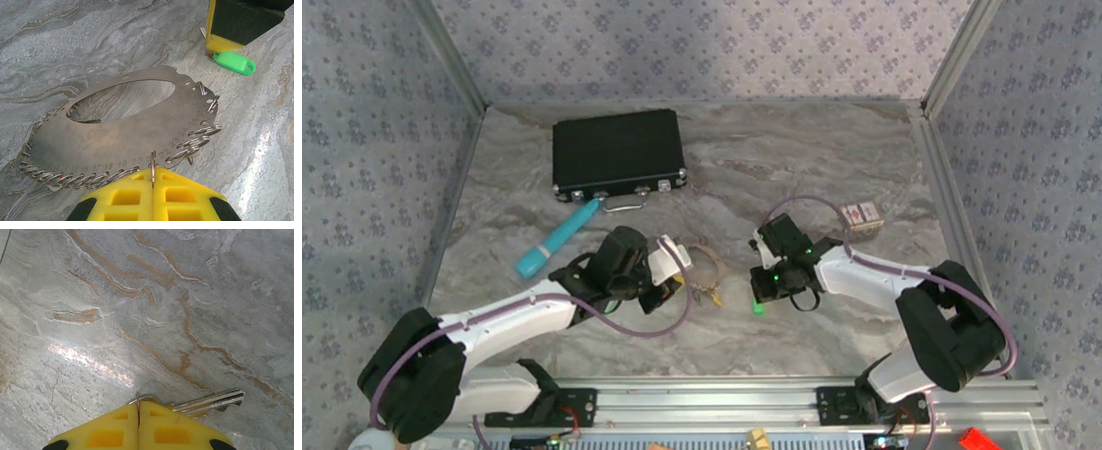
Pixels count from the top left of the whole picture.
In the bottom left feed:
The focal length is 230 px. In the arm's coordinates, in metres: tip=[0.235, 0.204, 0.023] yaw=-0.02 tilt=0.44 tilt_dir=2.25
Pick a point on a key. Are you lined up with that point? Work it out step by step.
Key: at (213, 401)
Where the gripper would land: (145, 404)
Error right in the picture: about 0.029 m
Error up in the picture: about 0.005 m
Picture right, in the arm's axes = (cos(yaw), sin(yaw)) = (cos(-0.02), sin(-0.02)) = (1.000, -0.020)
Picture up, in the arm's axes = (-sin(yaw), cos(yaw)) = (0.020, 1.000)
Move = error right * picture right + error up * picture up = 0.029 * (1.000, -0.020) + 0.005 * (0.020, 1.000) = (0.029, 0.004) m
Goal = tip + move = (0.235, 0.204) + (0.029, 0.004) = (0.264, 0.208) m
Length of the move = sqrt(0.029^2 + 0.004^2) = 0.029 m
Lined up (within 0.02 m)? 0.029 >= 0.02, so no
